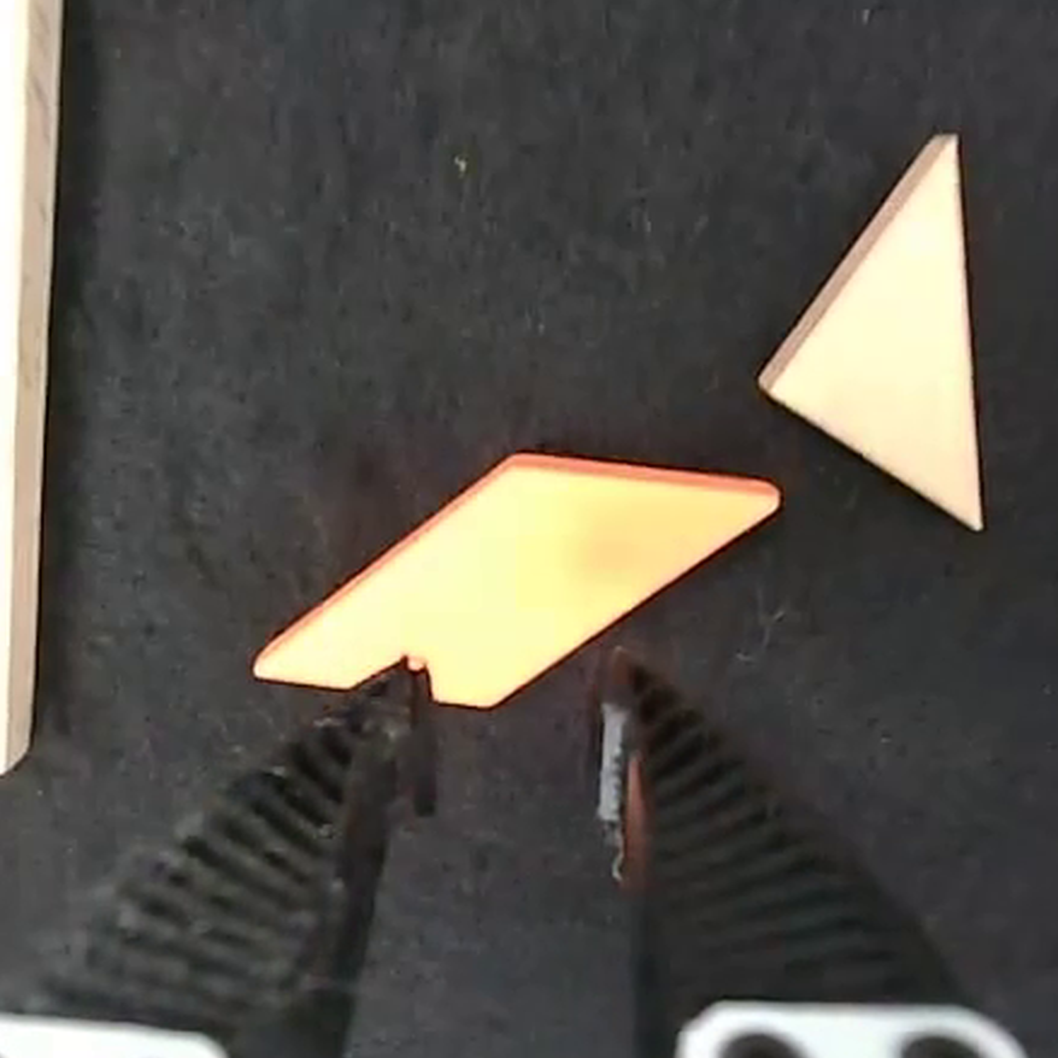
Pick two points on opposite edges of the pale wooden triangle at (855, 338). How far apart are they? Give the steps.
Real size: about 2.2 cm
Endpoints: (782, 344), (969, 331)
Size in pixels = sqrt((969 - 782)^2 + (344 - 331)^2) = 187 px
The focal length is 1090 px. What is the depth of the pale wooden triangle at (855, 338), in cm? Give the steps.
Depth = focal length * real size / size in pixels = 1090 * 2.2 / 187 = 12.8 cm
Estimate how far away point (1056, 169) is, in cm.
13.5
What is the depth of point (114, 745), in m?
0.167
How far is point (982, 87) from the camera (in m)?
0.132
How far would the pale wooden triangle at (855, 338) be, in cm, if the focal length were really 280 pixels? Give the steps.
Depth = focal length * real size / size in pixels = 280 * 2.2 / 187 = 3.3 cm
